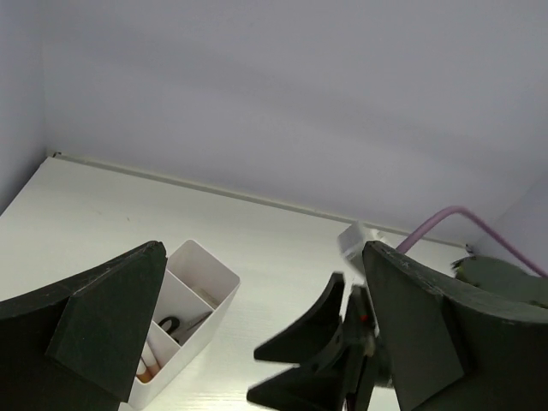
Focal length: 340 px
Quick one: depth of the spot at (309, 227)? Roughly is fine.
Approx. 79 cm
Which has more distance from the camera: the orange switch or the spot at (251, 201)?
I can't find the orange switch in this picture.
container visible?
Yep
